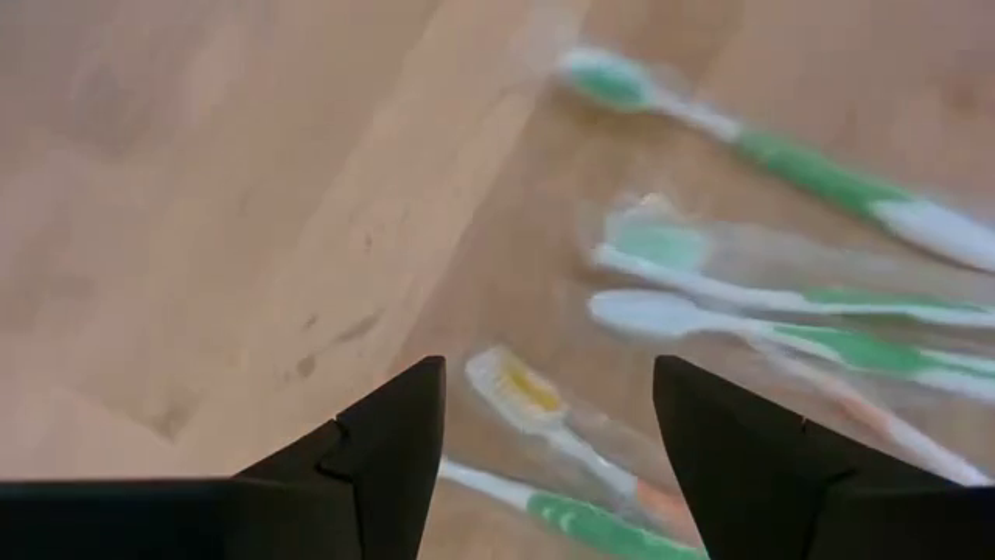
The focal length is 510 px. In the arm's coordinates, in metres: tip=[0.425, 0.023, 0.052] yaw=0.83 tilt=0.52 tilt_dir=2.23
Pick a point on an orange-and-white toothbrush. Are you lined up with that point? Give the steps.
Orange-and-white toothbrush: at (513, 388)
Where the gripper would land: (518, 372)
Offset right in the picture ≈ -0.002 m
Offset up in the picture ≈ -0.006 m
Picture right, in the arm's axes = (cos(yaw), sin(yaw)) = (cos(0.83), sin(0.83)) = (0.675, 0.738)
Picture up, in the arm's axes = (-sin(yaw), cos(yaw)) = (-0.738, 0.675)
Move = offset right · picture right + offset up · picture up = -0.002 · (0.675, 0.738) + (-0.006) · (-0.738, 0.675) = (0.003, -0.006) m
Goal = tip + move = (0.425, 0.023) + (0.003, -0.006) = (0.428, 0.017) m
Length of the move = √(0.003² + (-0.006)²) = 0.007 m
Lined up (within 0.02 m)? 0.007 < 0.02, so yes
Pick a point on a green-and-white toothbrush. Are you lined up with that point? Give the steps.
Green-and-white toothbrush: at (602, 75)
Where the gripper would land: (518, 372)
Offset right in the picture ≈ 0.029 m
Offset up in the picture ≈ 0.100 m
Picture right, in the arm's axes = (cos(yaw), sin(yaw)) = (cos(0.83), sin(0.83)) = (0.675, 0.738)
Picture up, in the arm's axes = (-sin(yaw), cos(yaw)) = (-0.738, 0.675)
Move = offset right · picture right + offset up · picture up = 0.029 · (0.675, 0.738) + 0.100 · (-0.738, 0.675) = (-0.054, 0.089) m
Goal = tip + move = (0.425, 0.023) + (-0.054, 0.089) = (0.371, 0.112) m
Length of the move = √((-0.054)² + 0.089²) = 0.104 m
Lined up (within 0.02 m)? 0.104 ≥ 0.02, so no
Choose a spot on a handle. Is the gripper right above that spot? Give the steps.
Handle: at (851, 189)
Where the gripper would land: (518, 372)
Offset right in the picture ≈ 0.115 m
Offset up in the picture ≈ 0.061 m
Picture right, in the arm's axes = (cos(yaw), sin(yaw)) = (cos(0.83), sin(0.83)) = (0.675, 0.738)
Picture up, in the arm's axes = (-sin(yaw), cos(yaw)) = (-0.738, 0.675)
Move = offset right · picture right + offset up · picture up = 0.115 · (0.675, 0.738) + 0.061 · (-0.738, 0.675) = (0.033, 0.126) m
Goal = tip + move = (0.425, 0.023) + (0.033, 0.126) = (0.458, 0.149) m
Length of the move = √(0.033² + 0.126²) = 0.130 m
Lined up (within 0.02 m)? 0.130 ≥ 0.02, so no
